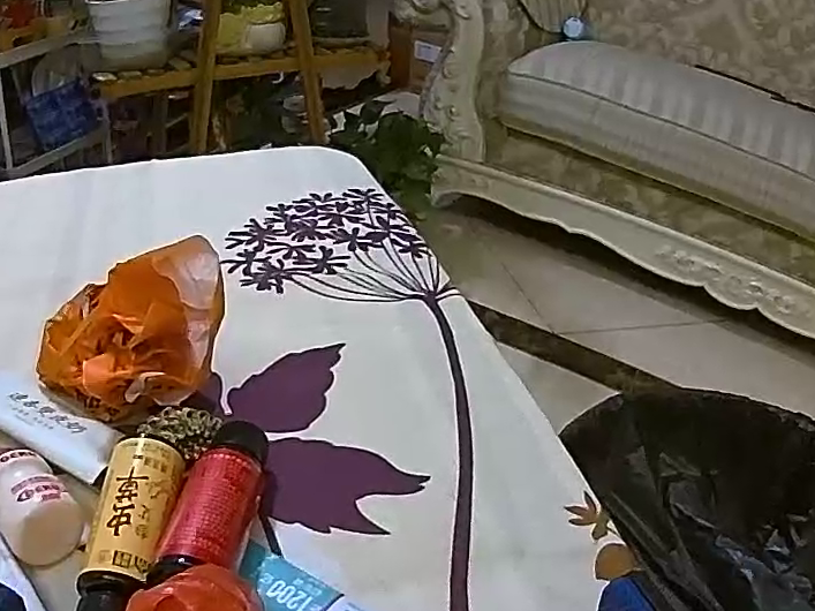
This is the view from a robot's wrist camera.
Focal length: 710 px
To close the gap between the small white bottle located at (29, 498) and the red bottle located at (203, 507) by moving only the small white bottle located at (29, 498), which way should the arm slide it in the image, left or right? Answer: Right
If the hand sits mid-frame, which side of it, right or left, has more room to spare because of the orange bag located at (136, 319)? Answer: Right
